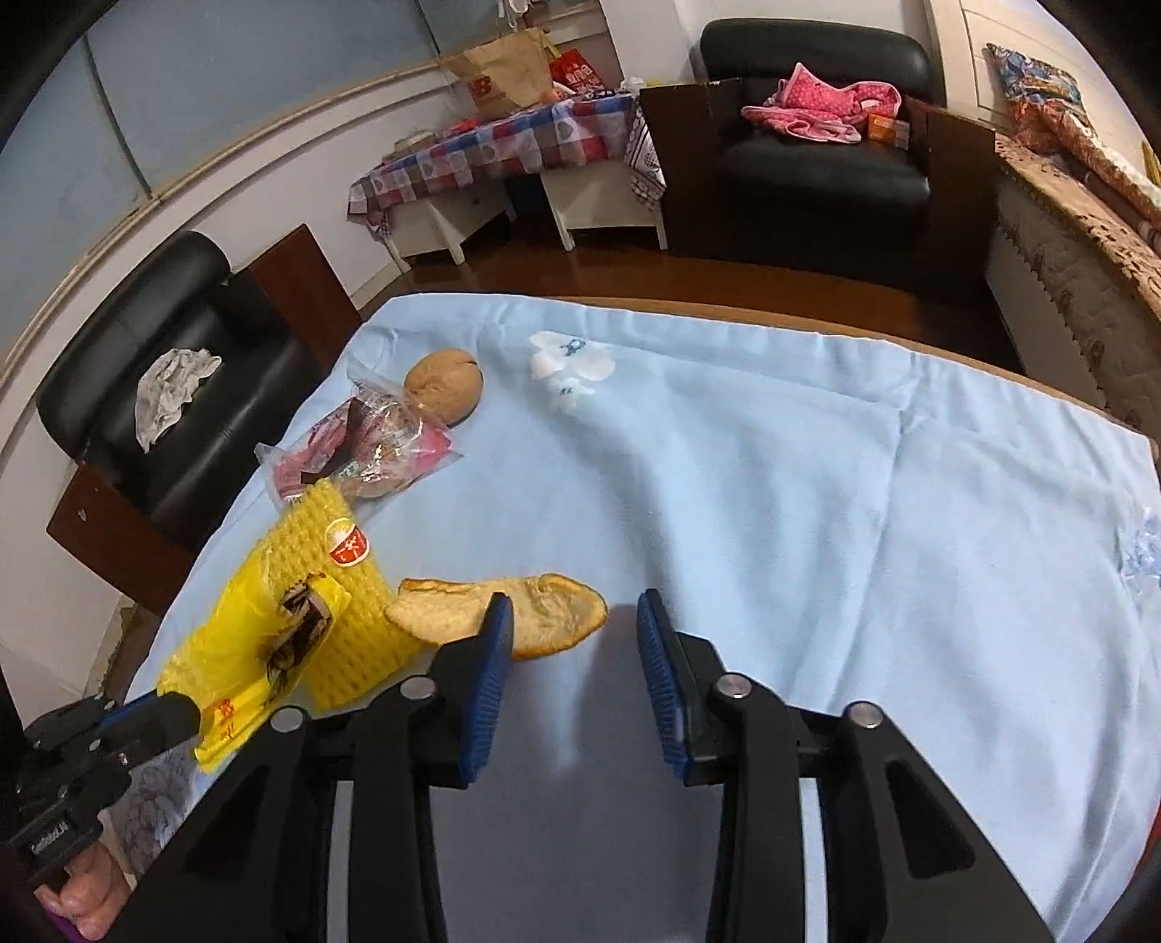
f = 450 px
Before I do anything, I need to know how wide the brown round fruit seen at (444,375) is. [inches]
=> 1.4 in
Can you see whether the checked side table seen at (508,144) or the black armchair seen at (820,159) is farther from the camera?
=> the checked side table
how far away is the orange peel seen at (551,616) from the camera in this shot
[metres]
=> 0.127 m
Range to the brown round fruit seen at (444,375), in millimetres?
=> 191 mm
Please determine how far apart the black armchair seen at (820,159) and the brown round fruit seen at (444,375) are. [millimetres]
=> 1131 mm
